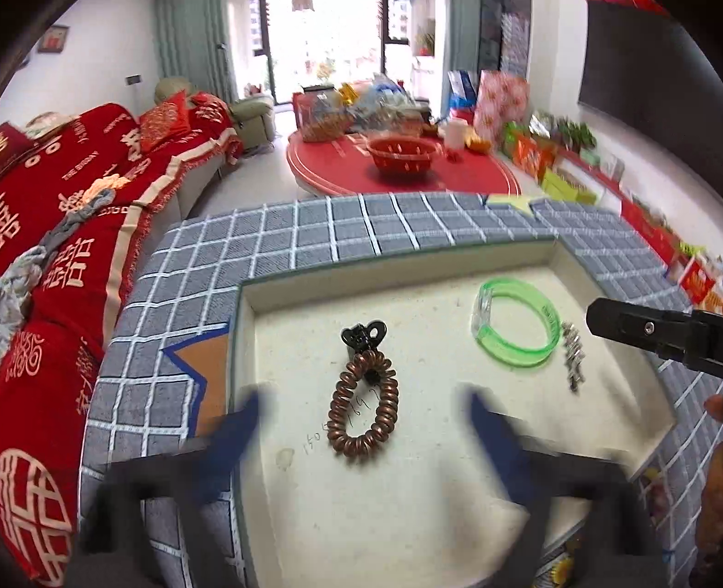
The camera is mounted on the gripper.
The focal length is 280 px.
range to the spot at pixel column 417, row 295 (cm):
21.8
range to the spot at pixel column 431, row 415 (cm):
15.3
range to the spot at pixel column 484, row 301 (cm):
19.4
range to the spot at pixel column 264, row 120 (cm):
184.5
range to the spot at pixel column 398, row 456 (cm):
13.6
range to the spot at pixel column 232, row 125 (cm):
164.3
